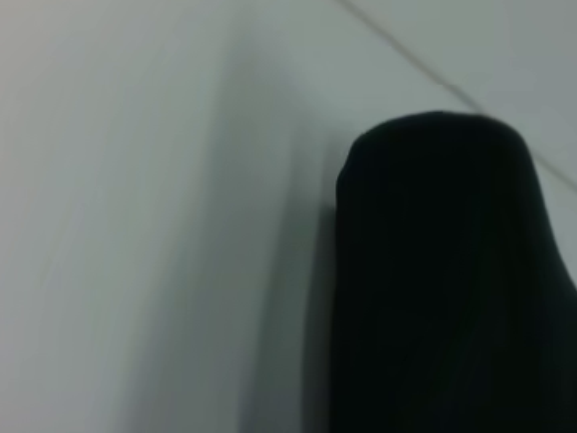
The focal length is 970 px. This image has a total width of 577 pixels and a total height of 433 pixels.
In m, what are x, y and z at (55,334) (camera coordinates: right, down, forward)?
(-0.046, 0.023, 0.192)

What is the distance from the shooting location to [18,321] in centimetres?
18.6

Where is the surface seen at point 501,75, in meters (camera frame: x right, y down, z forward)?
(0.092, -0.061, 0.428)

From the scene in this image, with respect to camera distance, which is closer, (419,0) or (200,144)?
(200,144)

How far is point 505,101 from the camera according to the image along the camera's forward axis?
42.2 centimetres

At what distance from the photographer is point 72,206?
20.8 cm

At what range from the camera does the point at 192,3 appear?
0.889 feet

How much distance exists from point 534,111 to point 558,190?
39 millimetres

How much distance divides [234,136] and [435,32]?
0.16 meters

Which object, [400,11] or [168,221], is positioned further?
[400,11]

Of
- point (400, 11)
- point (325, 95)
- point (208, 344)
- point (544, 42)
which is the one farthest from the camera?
point (544, 42)

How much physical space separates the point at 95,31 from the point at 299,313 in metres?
0.09

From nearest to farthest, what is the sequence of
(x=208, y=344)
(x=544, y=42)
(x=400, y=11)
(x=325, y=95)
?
1. (x=208, y=344)
2. (x=325, y=95)
3. (x=400, y=11)
4. (x=544, y=42)

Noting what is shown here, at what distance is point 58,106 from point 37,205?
2.7cm

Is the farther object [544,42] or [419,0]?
[544,42]

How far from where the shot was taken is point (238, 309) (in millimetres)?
236

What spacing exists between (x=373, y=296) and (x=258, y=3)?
0.10 metres

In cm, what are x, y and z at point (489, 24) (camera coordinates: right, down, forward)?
(8.9, -8.5, 43.9)

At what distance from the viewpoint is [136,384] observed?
7.97 inches

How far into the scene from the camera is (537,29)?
486 mm

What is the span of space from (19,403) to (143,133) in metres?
0.08

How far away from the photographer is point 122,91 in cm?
23.5

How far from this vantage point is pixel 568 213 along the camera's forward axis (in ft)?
1.40
